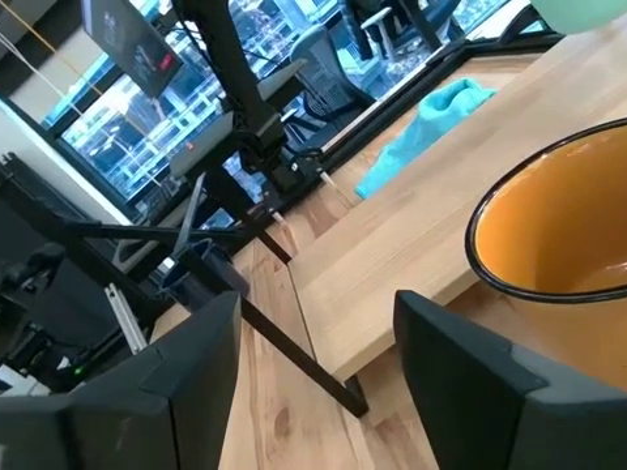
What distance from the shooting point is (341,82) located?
277.6cm

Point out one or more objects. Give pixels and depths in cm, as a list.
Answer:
- amber mug [588, 248]: 24.7 cm

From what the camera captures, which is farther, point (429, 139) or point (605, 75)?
point (429, 139)

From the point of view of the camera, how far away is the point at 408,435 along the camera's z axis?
0.27 m

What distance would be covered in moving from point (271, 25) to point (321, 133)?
45.38 inches

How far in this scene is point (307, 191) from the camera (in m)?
0.75

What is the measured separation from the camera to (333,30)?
3374mm

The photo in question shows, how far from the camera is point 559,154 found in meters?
0.23

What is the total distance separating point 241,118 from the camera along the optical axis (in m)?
0.67

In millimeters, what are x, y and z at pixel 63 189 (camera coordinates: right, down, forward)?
(-2103, -379, 3391)

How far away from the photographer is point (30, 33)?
310.6cm

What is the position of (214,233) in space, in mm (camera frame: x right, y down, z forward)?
(-180, -4, 757)

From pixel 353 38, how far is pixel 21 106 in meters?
2.76

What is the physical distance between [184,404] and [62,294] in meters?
3.29

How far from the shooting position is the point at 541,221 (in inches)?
9.34

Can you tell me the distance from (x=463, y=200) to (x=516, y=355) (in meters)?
0.29

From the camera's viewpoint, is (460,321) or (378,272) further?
(378,272)
